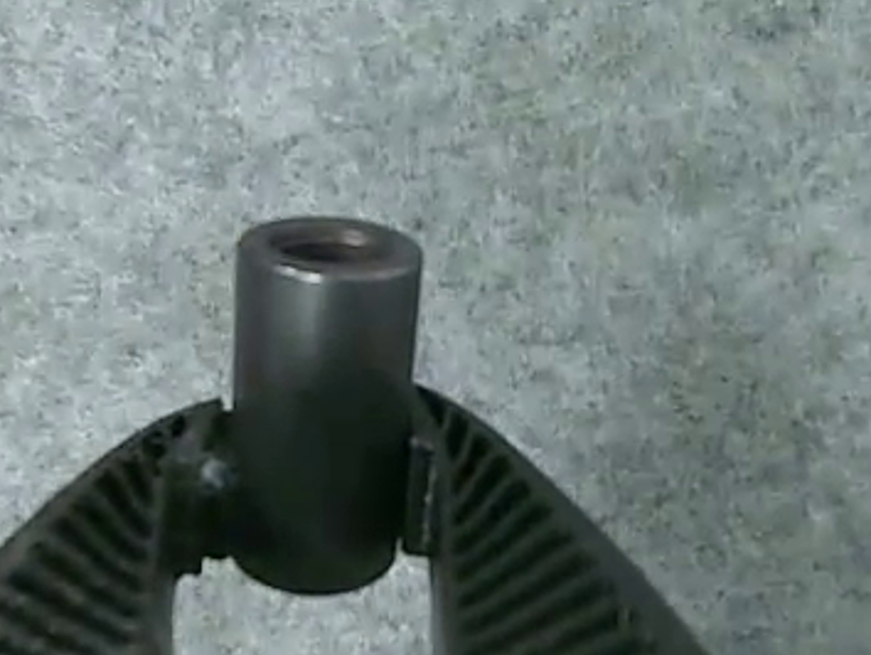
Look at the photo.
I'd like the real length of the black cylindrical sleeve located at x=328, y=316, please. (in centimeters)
4.1
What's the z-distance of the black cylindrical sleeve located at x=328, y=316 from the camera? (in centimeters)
11.0
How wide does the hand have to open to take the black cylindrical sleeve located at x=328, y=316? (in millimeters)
19
